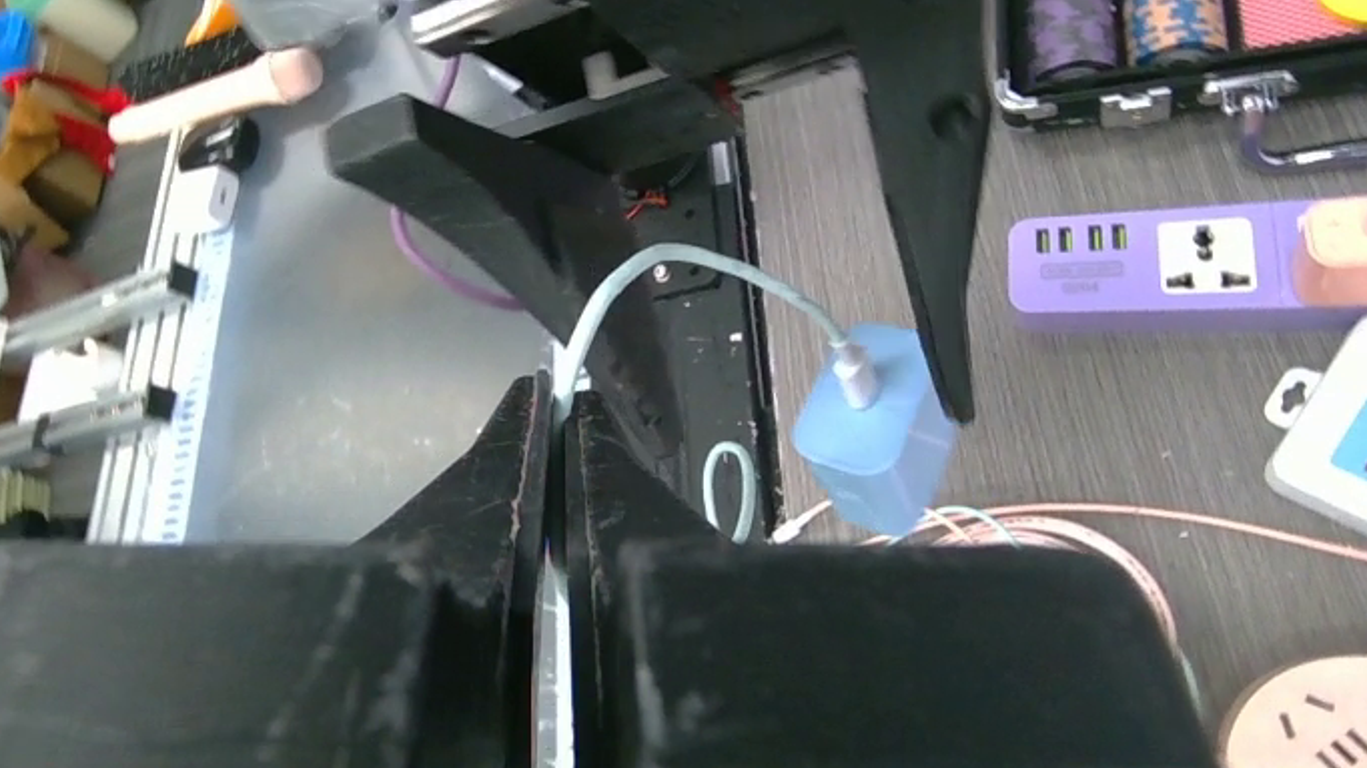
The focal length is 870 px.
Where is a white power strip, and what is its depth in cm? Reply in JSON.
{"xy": [1347, 458], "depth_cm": 32.8}
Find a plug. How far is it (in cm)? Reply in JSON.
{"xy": [874, 448], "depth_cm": 21.0}
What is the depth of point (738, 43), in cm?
16.8
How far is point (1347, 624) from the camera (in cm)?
33.3
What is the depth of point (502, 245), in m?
0.185
